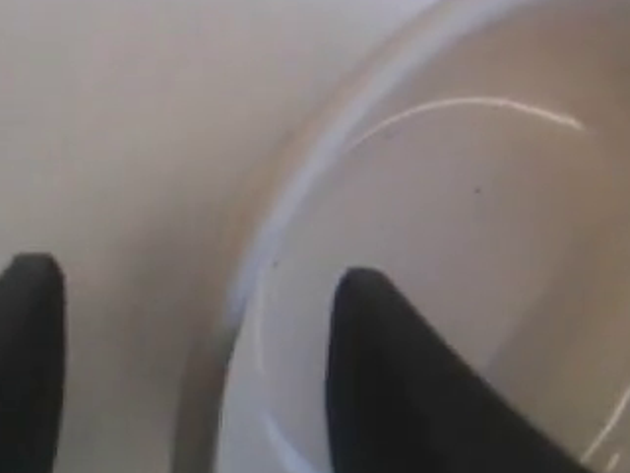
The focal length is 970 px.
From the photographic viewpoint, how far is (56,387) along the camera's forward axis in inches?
3.75

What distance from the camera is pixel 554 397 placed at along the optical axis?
0.641ft

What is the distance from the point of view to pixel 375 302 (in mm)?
116

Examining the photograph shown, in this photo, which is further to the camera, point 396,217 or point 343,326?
point 396,217

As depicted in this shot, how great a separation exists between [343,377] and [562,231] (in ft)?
0.275

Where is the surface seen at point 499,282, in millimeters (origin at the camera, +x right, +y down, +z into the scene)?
(34, 8, 190)

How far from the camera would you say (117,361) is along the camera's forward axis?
6.72 inches

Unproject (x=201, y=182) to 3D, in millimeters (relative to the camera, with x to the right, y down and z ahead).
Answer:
(-20, -9, 171)

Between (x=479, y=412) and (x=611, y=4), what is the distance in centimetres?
10.3

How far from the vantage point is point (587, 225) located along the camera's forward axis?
0.636ft

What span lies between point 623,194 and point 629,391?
0.122 feet

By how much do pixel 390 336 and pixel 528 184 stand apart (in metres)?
0.090

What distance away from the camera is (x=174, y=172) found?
0.169m

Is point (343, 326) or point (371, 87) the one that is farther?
point (371, 87)

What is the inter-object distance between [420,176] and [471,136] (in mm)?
12

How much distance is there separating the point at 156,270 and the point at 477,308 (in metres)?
0.061

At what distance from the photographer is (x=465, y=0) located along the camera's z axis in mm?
174

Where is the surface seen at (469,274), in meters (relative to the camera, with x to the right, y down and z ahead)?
(0.029, 0.007, 0.187)

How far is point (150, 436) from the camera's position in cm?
17.6

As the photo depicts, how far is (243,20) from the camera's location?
168 mm
